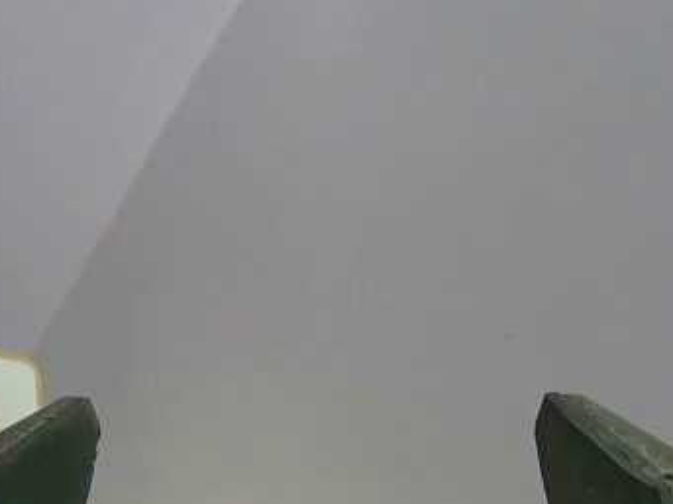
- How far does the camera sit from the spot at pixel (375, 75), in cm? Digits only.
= 94.5
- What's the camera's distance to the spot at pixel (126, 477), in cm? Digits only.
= 97.8
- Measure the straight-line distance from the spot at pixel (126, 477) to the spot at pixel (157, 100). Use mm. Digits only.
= 498
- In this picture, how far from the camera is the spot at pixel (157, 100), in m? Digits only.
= 1.057
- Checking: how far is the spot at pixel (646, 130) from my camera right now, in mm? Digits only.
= 776
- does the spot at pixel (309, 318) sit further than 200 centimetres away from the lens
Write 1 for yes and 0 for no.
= 0
